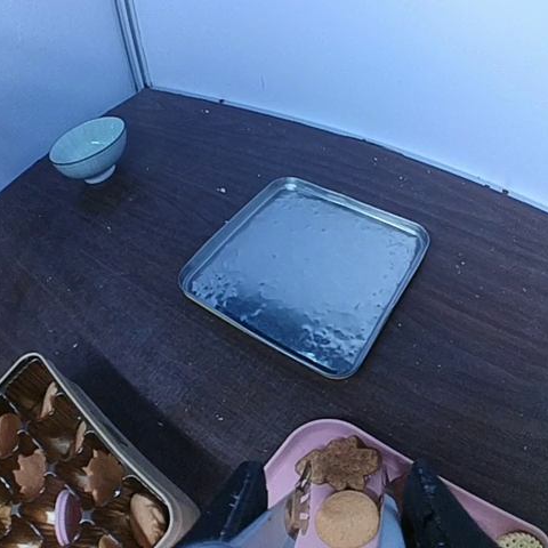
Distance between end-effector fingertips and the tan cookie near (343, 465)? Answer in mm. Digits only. 165
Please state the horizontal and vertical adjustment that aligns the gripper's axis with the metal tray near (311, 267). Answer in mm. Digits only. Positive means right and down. [-18, 54]
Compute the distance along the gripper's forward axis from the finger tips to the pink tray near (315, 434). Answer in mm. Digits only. 128
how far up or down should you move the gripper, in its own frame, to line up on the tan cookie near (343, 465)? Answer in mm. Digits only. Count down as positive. 128
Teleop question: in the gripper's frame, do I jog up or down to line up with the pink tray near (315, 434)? down
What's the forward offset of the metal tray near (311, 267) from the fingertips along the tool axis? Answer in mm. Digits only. 270
